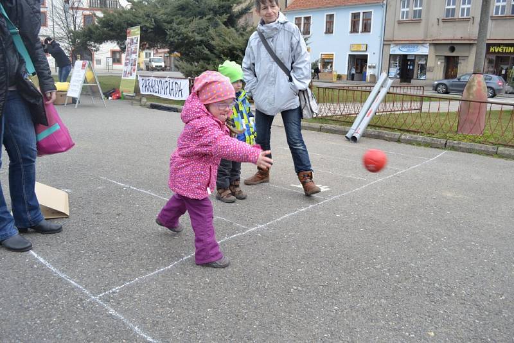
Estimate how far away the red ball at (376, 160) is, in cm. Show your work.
Opposite edges: (362, 160), (387, 160)
Physical size ≈ 24.2 cm
Size in the image = 387 - 362 = 25 px
Focal length ≈ 460 px
Depth = focal length * physical size / size in the image = 460 * 24.2 / 25 = 445.3 cm
